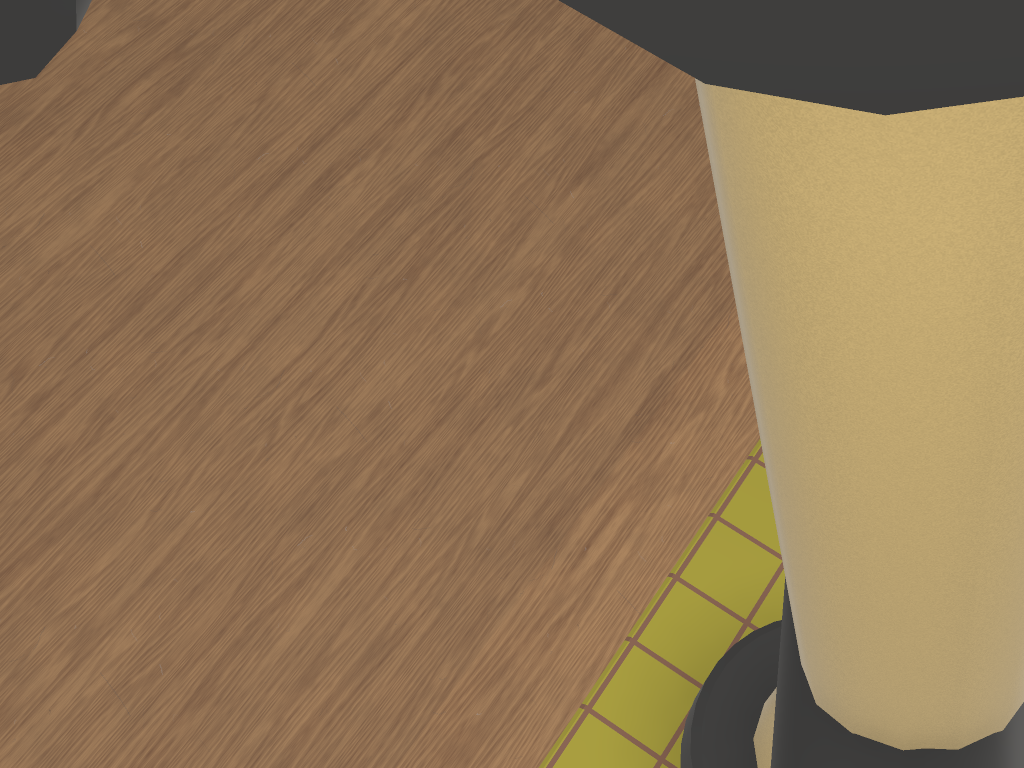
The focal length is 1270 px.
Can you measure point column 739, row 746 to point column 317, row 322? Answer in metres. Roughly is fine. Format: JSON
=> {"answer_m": 1.0}
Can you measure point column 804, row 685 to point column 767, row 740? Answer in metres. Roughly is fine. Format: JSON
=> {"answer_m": 0.1}
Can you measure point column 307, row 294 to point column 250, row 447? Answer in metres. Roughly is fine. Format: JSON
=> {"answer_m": 0.2}
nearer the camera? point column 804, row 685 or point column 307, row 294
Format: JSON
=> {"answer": "point column 804, row 685"}
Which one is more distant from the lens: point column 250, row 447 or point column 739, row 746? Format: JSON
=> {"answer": "point column 250, row 447"}
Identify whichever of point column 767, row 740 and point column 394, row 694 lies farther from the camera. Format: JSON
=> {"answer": "point column 394, row 694"}
